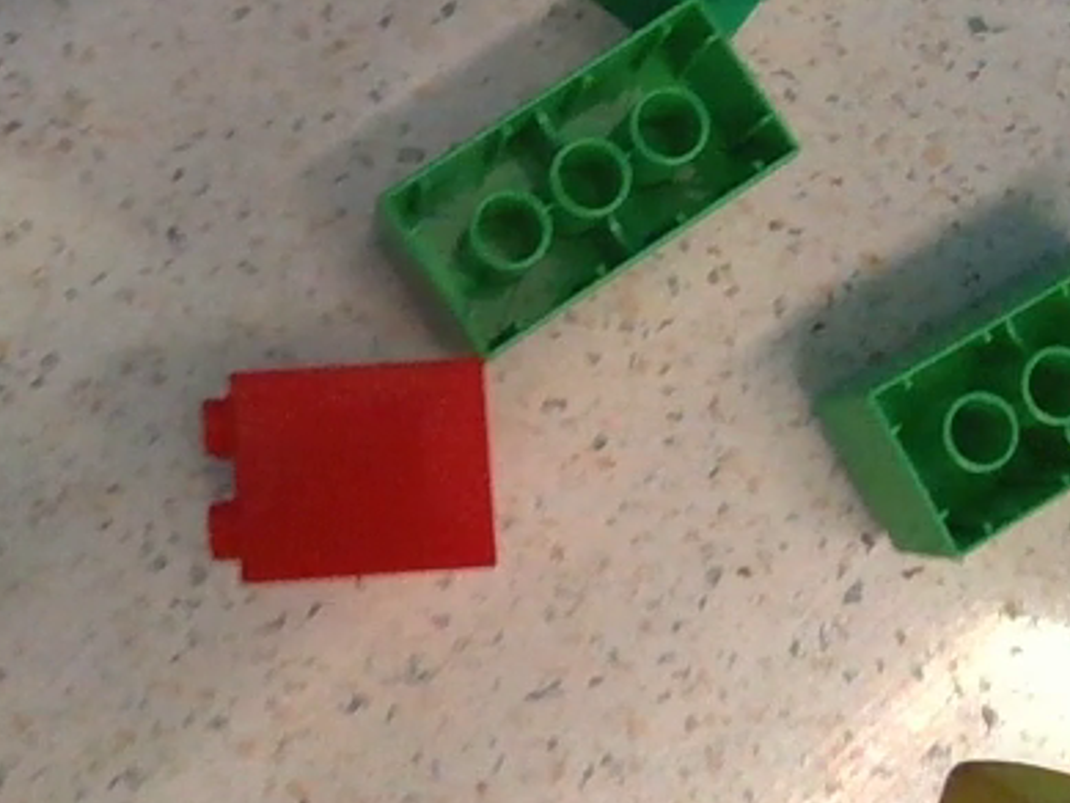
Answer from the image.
Question: Give me the width of the red lego, please. (in inches)
Answer: 1.5

Question: How far is the red lego from where the picture was taken? (in inches)
Answer: 6.2

